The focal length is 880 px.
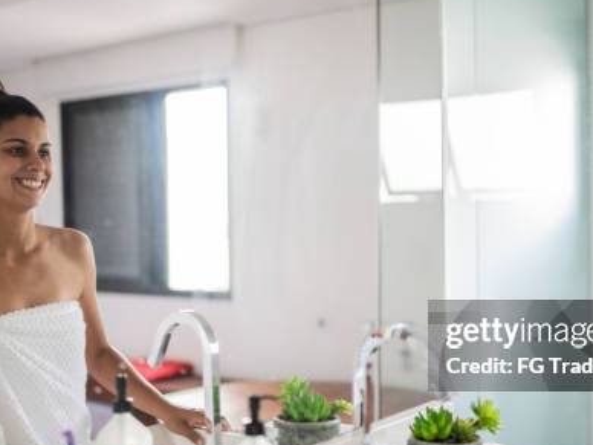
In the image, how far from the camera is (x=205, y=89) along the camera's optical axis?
4.60ft

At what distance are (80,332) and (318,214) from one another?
2.37 ft

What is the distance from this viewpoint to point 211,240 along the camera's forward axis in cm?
141

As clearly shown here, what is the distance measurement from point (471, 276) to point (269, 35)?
1.33 m

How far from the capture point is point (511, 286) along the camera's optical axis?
2930 millimetres

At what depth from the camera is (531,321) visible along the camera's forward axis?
3111 millimetres

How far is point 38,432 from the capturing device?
1166 mm

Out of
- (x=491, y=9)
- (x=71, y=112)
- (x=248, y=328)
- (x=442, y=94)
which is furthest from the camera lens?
(x=491, y=9)

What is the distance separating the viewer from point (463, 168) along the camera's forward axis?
2.55 meters

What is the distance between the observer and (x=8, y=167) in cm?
112

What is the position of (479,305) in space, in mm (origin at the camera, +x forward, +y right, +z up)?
(2742, 574, -259)

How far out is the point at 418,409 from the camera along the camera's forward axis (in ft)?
6.98

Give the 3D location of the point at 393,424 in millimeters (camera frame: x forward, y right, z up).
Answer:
(1958, 217, -452)

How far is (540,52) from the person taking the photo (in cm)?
311

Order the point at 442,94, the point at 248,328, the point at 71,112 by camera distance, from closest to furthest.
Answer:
1. the point at 71,112
2. the point at 248,328
3. the point at 442,94

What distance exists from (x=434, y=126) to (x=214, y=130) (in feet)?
3.26

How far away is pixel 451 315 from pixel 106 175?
4.81ft

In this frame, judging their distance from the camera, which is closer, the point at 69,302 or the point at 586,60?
the point at 69,302

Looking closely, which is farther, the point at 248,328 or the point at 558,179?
the point at 558,179

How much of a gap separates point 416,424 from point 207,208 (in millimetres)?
607

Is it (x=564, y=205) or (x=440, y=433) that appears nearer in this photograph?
(x=440, y=433)

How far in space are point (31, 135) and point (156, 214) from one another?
0.73 ft

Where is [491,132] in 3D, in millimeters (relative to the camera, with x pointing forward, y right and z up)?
(2778, 618, 286)
